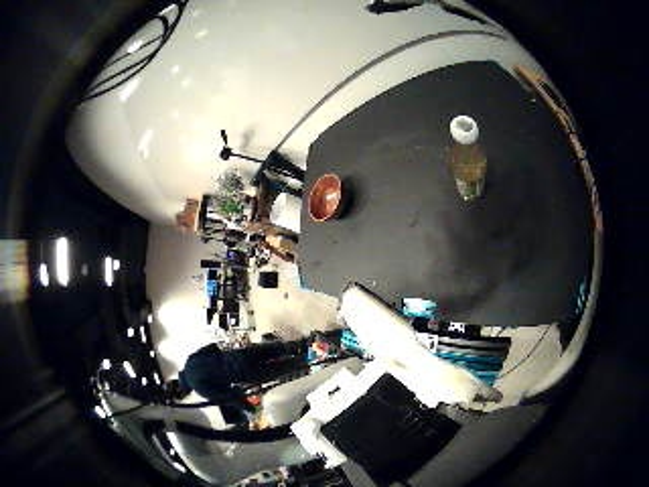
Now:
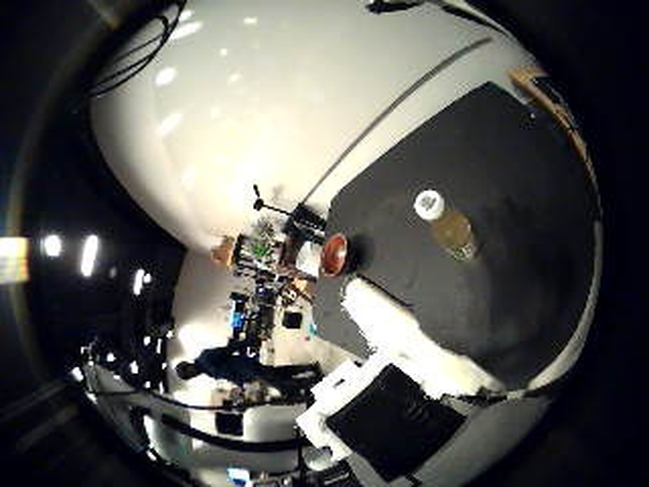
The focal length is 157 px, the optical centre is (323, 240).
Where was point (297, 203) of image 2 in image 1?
[268, 151]
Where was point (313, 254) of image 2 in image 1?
[290, 205]
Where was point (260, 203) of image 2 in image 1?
[228, 152]
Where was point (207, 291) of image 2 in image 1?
[177, 263]
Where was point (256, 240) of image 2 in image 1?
[224, 197]
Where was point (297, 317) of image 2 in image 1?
[273, 276]
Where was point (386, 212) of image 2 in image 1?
[380, 151]
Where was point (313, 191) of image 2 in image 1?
[287, 138]
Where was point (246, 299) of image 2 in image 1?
[218, 265]
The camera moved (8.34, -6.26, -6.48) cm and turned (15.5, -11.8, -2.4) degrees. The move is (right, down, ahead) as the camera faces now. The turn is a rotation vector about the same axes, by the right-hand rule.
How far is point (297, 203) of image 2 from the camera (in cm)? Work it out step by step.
In image 1: (268, 151)
Lens distortion: too large to triangulate
Estimated depth ~ 133.3 cm
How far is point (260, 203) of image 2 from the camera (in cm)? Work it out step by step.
In image 1: (228, 152)
Lens distortion: too large to triangulate
Estimated depth ~ 121.0 cm
